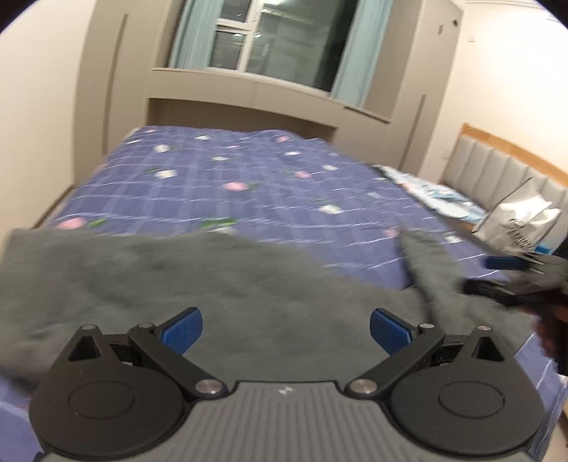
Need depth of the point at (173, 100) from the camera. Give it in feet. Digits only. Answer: 4.9
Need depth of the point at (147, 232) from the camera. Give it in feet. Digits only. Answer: 1.1
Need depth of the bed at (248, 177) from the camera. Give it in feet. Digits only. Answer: 2.0
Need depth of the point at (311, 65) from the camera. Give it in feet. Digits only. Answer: 7.0
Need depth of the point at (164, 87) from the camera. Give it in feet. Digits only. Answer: 4.2
